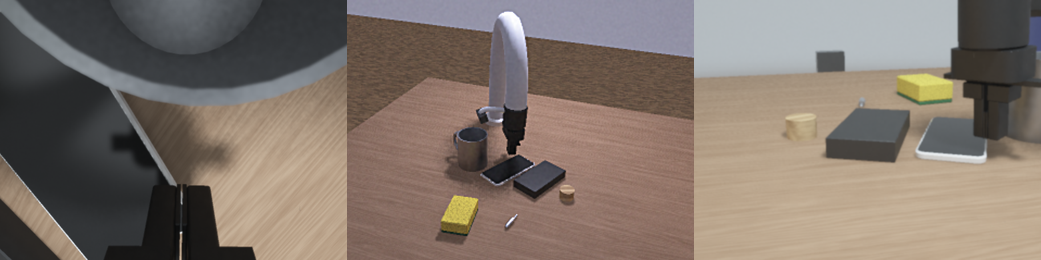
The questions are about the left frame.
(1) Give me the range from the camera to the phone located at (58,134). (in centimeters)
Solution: ~14.5 cm
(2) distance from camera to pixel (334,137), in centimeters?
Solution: ~15.3 cm
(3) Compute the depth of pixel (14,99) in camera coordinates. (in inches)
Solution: ~5.5 in
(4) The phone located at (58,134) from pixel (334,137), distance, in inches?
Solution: ~6.2 in
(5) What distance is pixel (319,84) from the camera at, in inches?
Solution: ~5.6 in
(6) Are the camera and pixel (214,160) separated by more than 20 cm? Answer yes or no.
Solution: no
